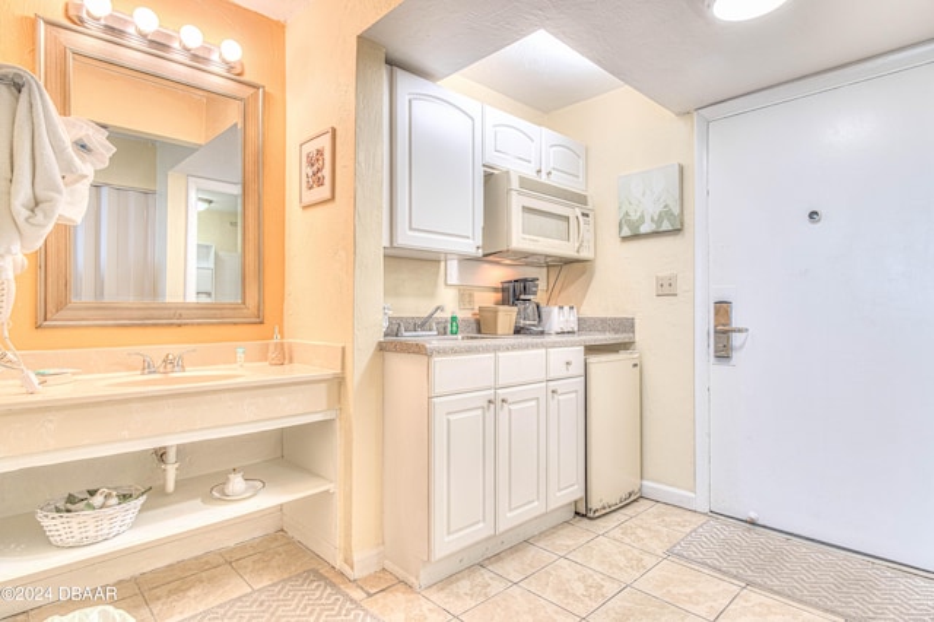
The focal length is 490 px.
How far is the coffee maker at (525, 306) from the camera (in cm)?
291.2
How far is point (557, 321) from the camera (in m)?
2.83
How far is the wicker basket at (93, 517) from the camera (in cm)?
150.9
